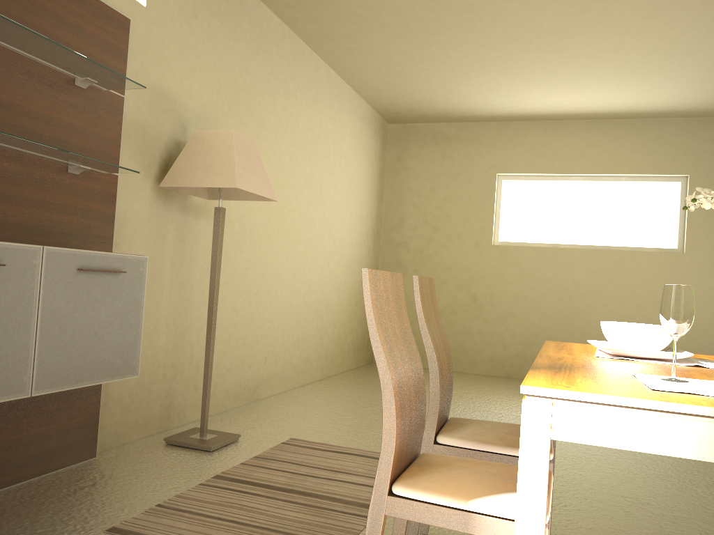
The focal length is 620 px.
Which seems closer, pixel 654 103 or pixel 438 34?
pixel 438 34

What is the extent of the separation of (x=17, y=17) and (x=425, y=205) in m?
5.47

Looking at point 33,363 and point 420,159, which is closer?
point 33,363

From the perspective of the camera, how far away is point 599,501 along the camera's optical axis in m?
2.99

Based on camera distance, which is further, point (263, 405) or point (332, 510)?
point (263, 405)

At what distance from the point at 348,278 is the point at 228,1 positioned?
3.25m

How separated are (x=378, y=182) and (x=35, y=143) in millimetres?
5363

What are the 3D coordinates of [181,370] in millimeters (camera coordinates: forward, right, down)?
(3859, -1094, 642)

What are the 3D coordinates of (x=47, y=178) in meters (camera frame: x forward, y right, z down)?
(2.75, -1.38, -0.40)

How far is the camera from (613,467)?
3634 mm

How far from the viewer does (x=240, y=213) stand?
444 centimetres

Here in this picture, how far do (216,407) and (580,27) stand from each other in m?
3.83

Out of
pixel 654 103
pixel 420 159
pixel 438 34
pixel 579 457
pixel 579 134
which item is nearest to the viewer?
pixel 579 457

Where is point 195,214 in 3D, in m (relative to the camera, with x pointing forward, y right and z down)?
(3.91, -1.02, -0.33)

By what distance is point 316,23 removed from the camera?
192 inches

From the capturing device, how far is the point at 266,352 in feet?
16.2

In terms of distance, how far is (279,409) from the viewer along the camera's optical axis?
460 centimetres

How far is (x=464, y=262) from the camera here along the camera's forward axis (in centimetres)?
736

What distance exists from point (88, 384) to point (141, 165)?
1.33 metres

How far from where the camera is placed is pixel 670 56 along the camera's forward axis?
5.05 metres

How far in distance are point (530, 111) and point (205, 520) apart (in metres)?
5.71

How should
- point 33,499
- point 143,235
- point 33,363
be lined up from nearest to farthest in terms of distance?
point 33,363, point 33,499, point 143,235

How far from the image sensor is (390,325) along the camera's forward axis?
68.1 inches
